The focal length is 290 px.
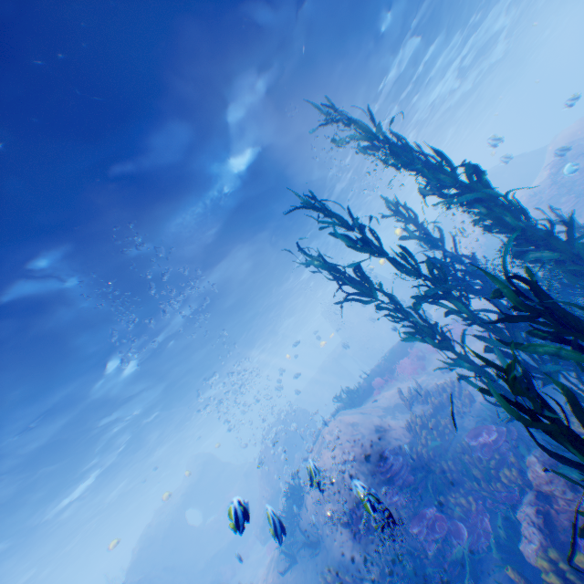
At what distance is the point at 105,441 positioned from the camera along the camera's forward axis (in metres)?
18.5

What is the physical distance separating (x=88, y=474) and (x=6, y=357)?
16.8m

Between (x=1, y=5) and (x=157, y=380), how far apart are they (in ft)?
58.0

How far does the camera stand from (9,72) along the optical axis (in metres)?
4.88

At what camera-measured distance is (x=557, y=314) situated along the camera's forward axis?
282cm

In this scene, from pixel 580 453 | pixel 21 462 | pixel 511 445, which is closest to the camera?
pixel 580 453

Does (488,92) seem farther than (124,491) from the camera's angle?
Yes

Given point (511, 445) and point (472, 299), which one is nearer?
point (511, 445)

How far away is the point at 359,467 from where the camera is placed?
11.1 m

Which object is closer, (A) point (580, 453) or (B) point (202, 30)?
(A) point (580, 453)

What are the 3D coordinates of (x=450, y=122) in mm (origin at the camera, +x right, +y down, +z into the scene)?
(17977, -19220, 33156)

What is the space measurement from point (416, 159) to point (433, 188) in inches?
27.7

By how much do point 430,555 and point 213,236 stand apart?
12506mm

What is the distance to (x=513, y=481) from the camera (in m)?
7.50

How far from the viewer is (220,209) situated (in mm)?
11656

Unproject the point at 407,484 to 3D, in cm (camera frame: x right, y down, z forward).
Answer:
(377, 630, 953)

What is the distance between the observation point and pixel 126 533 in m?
57.3

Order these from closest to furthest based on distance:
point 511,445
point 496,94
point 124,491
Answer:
point 511,445 < point 124,491 < point 496,94

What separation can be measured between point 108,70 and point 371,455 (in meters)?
13.8

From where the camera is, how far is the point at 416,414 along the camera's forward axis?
12.4 metres

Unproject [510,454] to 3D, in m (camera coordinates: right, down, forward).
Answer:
(6.03, 4.50, 8.06)

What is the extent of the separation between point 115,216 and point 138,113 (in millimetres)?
2837

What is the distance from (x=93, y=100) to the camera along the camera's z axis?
6031 millimetres
